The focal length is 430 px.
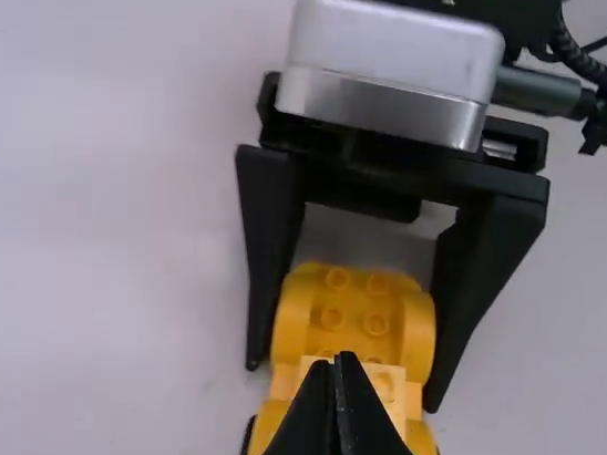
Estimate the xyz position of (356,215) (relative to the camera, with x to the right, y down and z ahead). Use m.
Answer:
(0.026, -0.006, 0.213)

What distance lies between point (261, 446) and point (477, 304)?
0.082 meters

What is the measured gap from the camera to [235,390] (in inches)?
6.43

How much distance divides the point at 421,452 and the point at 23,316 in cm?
15.5

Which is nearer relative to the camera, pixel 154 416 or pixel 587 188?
pixel 154 416

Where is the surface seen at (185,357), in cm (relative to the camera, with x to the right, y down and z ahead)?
(-4.5, 5.0, 16.9)

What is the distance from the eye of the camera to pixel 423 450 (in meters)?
0.125

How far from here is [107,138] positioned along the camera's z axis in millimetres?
232

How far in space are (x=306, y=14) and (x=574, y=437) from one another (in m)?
0.176

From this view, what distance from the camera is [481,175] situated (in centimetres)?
13.6

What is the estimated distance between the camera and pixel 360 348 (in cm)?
15.3

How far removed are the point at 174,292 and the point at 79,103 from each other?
13.4 cm

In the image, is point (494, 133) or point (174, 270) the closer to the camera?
point (494, 133)

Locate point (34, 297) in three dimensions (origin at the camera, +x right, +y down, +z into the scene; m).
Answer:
(-0.108, 0.028, 0.180)

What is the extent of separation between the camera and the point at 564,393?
0.548 feet

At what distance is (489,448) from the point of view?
0.155 m

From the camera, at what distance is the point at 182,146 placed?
23.2 cm

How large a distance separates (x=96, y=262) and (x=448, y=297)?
0.145 metres

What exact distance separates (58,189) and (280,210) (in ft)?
0.415

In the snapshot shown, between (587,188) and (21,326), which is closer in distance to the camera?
(21,326)

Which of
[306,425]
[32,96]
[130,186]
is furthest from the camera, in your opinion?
[32,96]

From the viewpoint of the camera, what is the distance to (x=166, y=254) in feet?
0.638

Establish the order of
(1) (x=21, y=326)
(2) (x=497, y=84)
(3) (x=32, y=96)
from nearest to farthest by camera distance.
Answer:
(2) (x=497, y=84) → (1) (x=21, y=326) → (3) (x=32, y=96)
